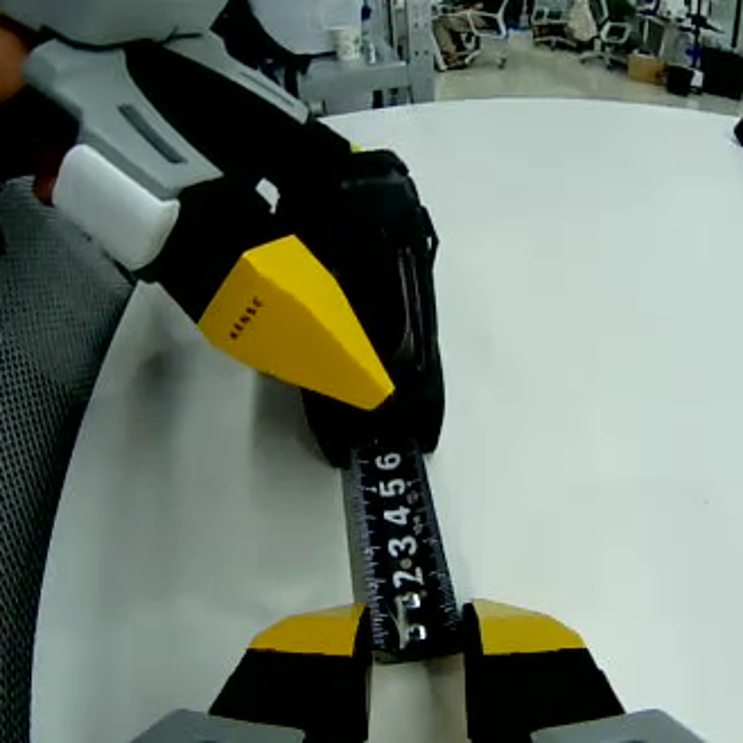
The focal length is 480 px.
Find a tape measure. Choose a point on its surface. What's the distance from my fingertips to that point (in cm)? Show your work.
Where the fingertips would meet: pixel (416, 600), depth ≈ 12.5 cm
Tape measure: pixel (396, 543), depth ≈ 12.6 cm
Forward = object depth - fingertip depth = 12.6 - 12.5 = 0.1 cm
Right of the fingertips ≈ -0.6 cm
Down from the fingertips ≈ -1.8 cm
Straight-line distance = √(forward² + right² + down²) = √(0.1² + (-0.6)² + (-1.8)²) = 1.9 cm
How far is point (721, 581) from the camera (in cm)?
11.6
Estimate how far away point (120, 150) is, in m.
0.088
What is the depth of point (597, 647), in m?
0.111
